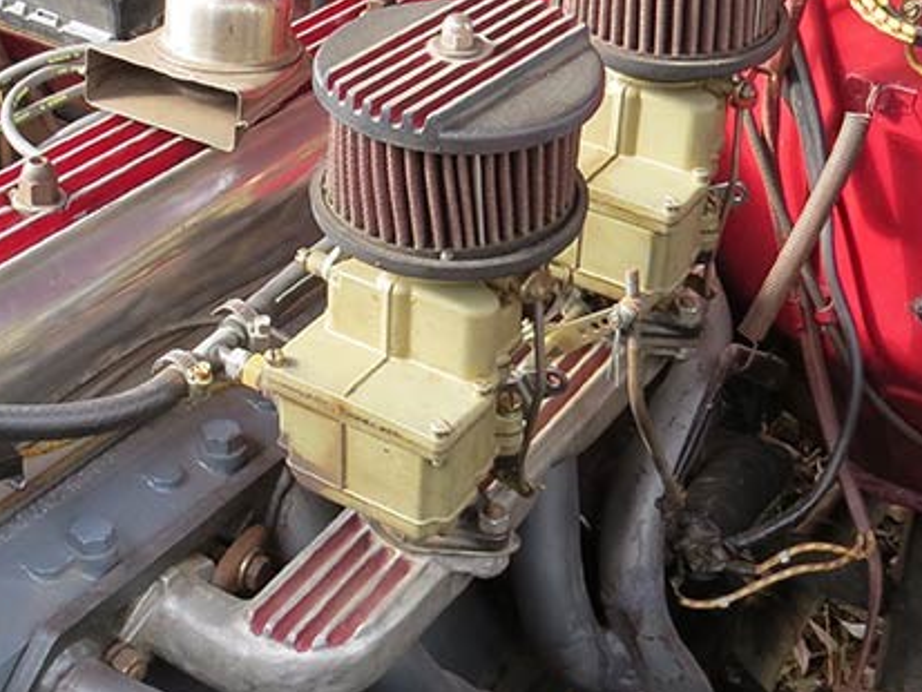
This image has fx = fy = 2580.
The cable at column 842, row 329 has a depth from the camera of 140.2 centimeters.
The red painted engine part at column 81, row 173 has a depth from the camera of 132.3 centimeters.
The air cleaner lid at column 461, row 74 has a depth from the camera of 109.5 centimeters.
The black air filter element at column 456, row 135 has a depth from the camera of 106.1 centimeters.
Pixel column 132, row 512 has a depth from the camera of 121.6 centimeters.
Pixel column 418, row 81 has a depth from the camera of 109.1 centimeters.
